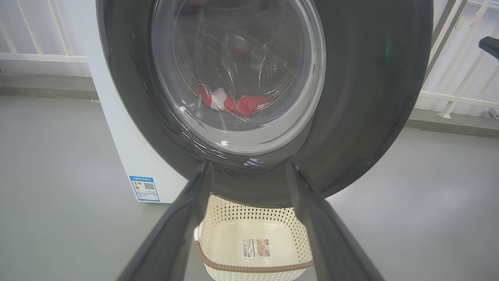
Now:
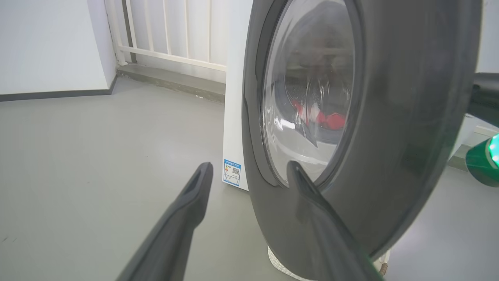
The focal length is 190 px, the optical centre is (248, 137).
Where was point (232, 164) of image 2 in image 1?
[141, 180]
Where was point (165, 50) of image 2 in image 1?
[33, 50]
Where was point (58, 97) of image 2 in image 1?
out of view
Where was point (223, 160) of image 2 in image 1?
[129, 178]
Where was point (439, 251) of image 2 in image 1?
[361, 202]
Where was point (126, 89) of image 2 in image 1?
out of view
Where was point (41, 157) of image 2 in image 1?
out of view
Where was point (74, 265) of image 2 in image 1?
out of view
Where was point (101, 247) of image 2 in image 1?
out of view
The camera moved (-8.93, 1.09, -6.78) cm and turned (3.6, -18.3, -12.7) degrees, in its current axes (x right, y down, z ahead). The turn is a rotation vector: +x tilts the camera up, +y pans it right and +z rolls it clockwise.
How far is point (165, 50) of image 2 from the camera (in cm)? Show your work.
Same point in image 1: (33, 50)
Lens distortion: too large to triangulate
Estimated depth ≈ 142.3 cm
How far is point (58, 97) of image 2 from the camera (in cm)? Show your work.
Same point in image 1: out of view, so can't triangulate
Estimated depth ≈ 128.9 cm
